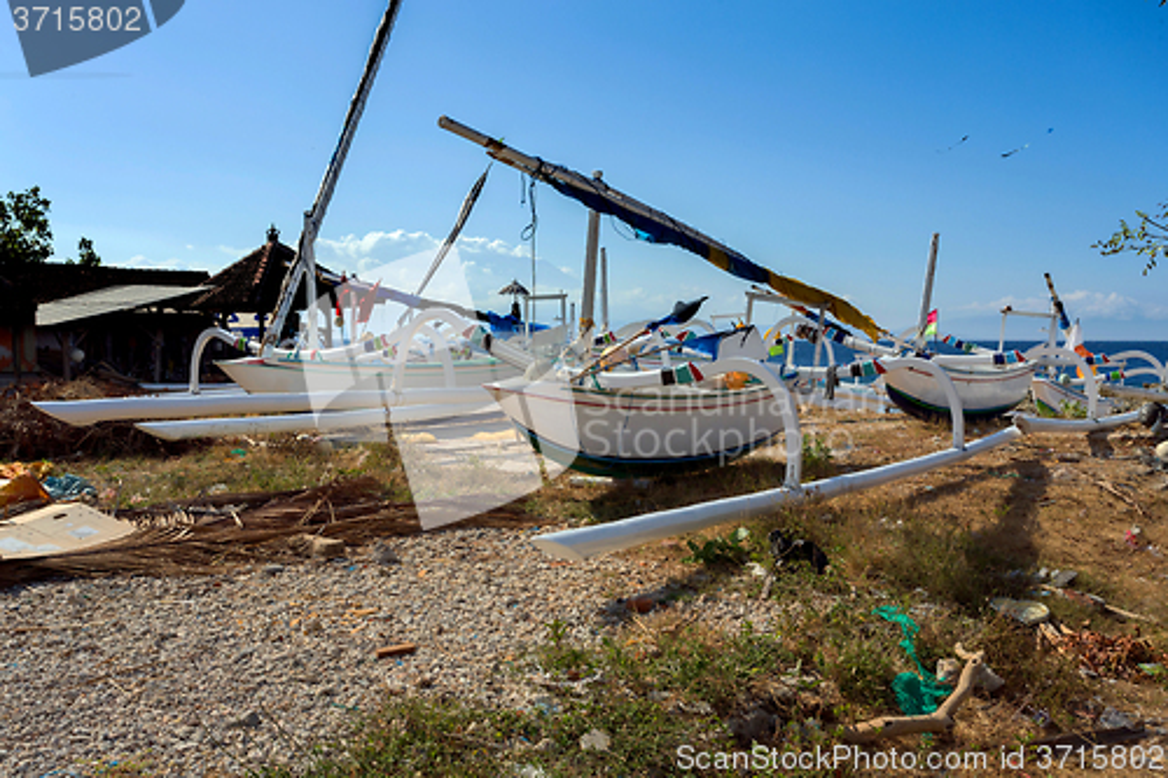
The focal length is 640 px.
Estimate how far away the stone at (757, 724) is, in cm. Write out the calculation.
Endpoints: (732, 734), (778, 716)
Real size ≈ 25.1 cm
Apparent size = √((778 - 732)² + (734 - 716)²) = 49 px
Depth = focal length × real size / apparent size = 640 × 25.1 / 49 = 327.8 cm
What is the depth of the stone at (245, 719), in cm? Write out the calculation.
Endpoints: (225, 723), (261, 721)
Real size ≈ 18.0 cm
Apparent size = √((261 - 225)² + (723 - 721)²) = 36 px
Depth = focal length × real size / apparent size = 640 × 18.0 / 36 = 320.0 cm
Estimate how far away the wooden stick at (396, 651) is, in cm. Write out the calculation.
Endpoints: (375, 654), (416, 646)
Real size ≈ 25.6 cm
Apparent size = √((416 - 375)² + (654 - 646)²) = 42 px
Depth = focal length × real size / apparent size = 640 × 25.6 / 42 = 390.1 cm
